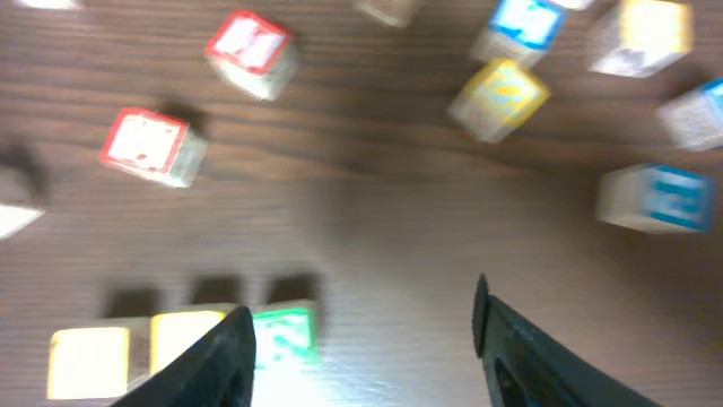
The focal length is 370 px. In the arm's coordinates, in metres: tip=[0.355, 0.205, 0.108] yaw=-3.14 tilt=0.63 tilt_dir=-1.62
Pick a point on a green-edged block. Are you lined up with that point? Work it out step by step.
Green-edged block: pixel (285, 323)
Going straight down, the gripper lands at: (350, 305)
Error right in the picture ≈ -0.032 m
Error up in the picture ≈ -0.007 m
Picture right, in the arm's axes = (cos(yaw), sin(yaw)) = (cos(-3.14), sin(-3.14)) = (-1.000, -0.002)
Picture up, in the arm's axes = (-sin(yaw), cos(yaw)) = (0.002, -1.000)
Move = error right × picture right + error up × picture up = -0.032 × (-1.000, -0.002) + (-0.007) × (0.002, -1.000) = (0.032, 0.007) m
Target = tip + move = (0.355, 0.205) + (0.032, 0.007) = (0.387, 0.212) m
Distance to move = √(0.032² + 0.007²) = 0.033 m
Lined up (within 0.02 m)? 0.033 ≥ 0.02, so no
